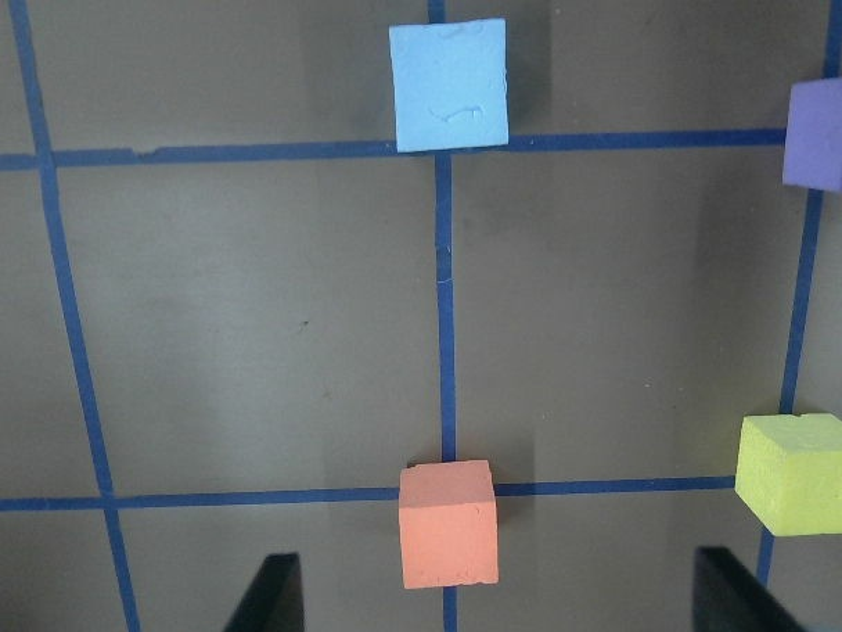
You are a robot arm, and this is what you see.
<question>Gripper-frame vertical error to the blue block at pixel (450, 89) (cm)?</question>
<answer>Nudge it 16.3 centimeters up.</answer>
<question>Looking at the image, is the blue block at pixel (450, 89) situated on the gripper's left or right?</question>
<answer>I'm going with left.</answer>
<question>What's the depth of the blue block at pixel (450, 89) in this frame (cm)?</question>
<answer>The camera is 33.1 centimeters from the blue block at pixel (450, 89).</answer>
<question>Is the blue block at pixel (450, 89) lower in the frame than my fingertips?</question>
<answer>No.</answer>
